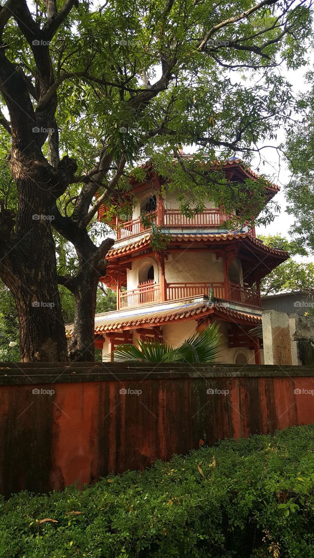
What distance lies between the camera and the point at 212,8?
309 inches

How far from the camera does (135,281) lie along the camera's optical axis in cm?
1714

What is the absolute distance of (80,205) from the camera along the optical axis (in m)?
7.56

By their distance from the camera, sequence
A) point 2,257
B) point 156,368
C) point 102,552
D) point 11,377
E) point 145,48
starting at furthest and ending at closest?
1. point 145,48
2. point 2,257
3. point 156,368
4. point 11,377
5. point 102,552

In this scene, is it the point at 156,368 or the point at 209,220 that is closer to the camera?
the point at 156,368

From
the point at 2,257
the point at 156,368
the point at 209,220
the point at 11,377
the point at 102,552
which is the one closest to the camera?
the point at 102,552

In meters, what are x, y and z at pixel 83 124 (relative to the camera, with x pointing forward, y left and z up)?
(10.08, 1.84, 3.83)

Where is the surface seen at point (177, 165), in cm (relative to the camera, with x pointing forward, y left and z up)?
(971, -50, 273)

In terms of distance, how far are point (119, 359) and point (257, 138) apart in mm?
5049

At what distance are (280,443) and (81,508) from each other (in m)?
2.69

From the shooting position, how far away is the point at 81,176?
24.1 feet

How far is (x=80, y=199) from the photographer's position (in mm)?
7664

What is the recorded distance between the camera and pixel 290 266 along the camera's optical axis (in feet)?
86.2

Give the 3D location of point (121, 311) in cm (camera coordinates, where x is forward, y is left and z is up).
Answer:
(1620, 142, -130)

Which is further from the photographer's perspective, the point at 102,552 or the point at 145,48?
the point at 145,48

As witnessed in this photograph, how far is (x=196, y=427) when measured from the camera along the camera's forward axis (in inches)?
179

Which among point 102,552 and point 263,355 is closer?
point 102,552

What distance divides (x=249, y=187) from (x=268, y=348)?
356 centimetres

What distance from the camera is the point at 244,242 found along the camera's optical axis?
48.8 ft

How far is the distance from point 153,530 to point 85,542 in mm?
400

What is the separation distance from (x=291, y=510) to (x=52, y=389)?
209 centimetres

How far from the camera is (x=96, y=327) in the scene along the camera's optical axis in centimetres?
1562

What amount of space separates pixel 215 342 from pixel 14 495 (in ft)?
11.4
